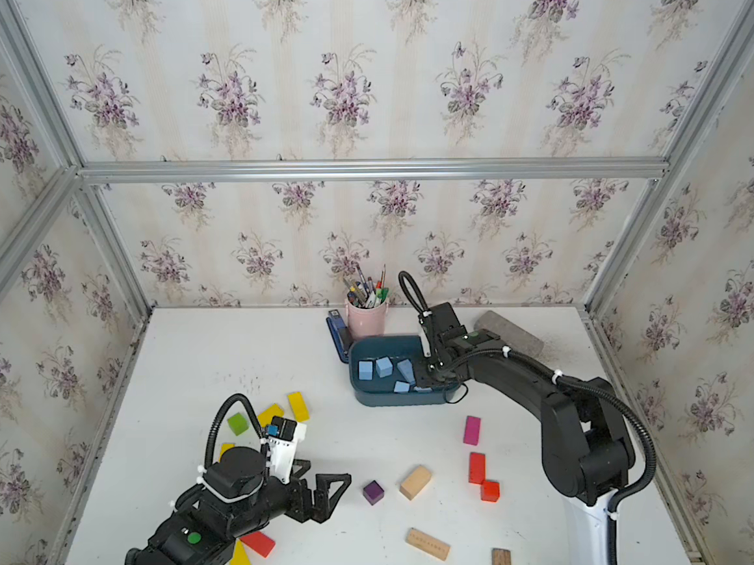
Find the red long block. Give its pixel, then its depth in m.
(476, 460), 0.953 m
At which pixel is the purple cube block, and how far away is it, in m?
(372, 491), 0.890 m
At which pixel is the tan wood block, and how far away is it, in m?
(421, 475), 0.919 m
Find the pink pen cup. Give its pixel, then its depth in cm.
(361, 323), 113.2 cm
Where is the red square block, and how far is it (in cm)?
(490, 490), 90.2 cm
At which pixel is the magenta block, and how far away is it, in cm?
(472, 426), 99.4 cm
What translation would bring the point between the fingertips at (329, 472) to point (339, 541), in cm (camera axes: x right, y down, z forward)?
1.3, 14.7, 8.9
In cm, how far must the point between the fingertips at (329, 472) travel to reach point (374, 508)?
17.4
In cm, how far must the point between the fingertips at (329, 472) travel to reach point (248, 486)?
20.5
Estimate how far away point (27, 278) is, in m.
0.840
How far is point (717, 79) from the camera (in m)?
0.834
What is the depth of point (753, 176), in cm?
80.6
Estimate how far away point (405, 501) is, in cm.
90.3
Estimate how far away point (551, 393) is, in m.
0.589
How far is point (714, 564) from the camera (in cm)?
87.8
